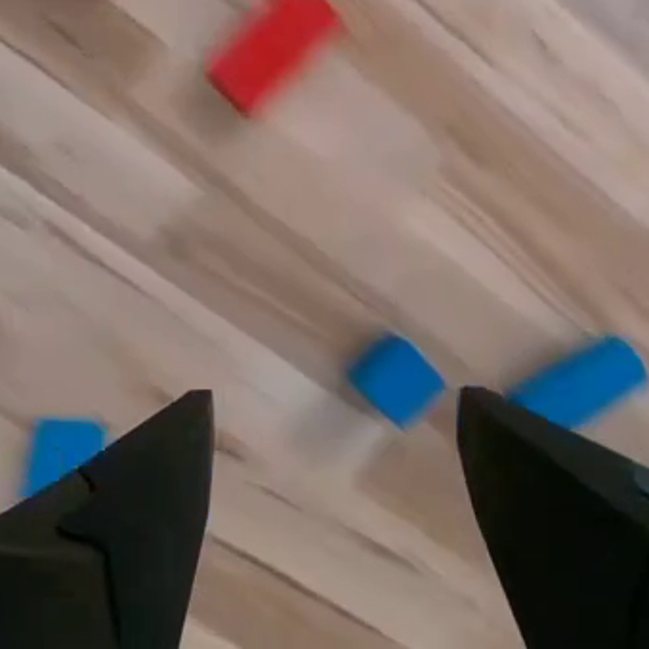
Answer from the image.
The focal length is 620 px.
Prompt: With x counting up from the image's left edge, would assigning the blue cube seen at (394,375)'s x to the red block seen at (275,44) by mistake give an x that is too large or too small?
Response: too large

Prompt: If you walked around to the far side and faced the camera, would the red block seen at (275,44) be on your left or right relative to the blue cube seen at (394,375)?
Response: right

